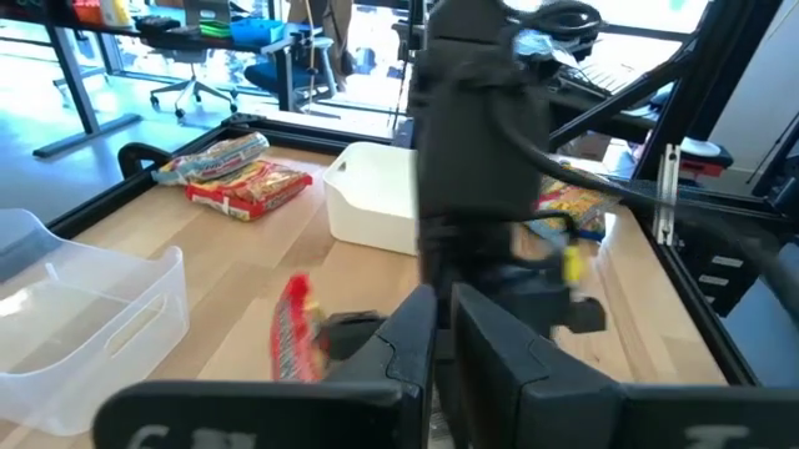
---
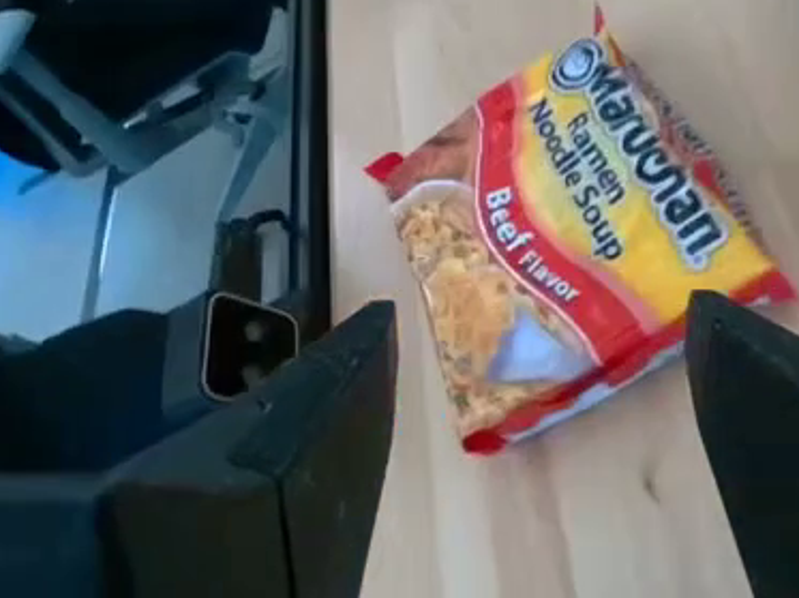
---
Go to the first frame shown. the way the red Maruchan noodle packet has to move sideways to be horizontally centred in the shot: right.
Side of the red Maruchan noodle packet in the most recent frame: right.
